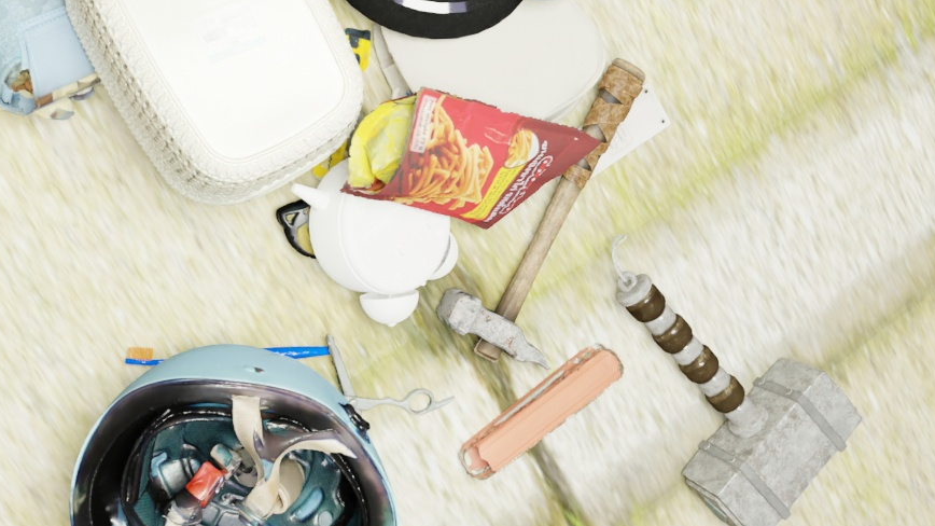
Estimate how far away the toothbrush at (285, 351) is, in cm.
88.9
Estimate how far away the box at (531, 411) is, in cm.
96.4
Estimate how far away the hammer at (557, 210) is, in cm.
96.1
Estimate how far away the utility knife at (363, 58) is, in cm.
91.9
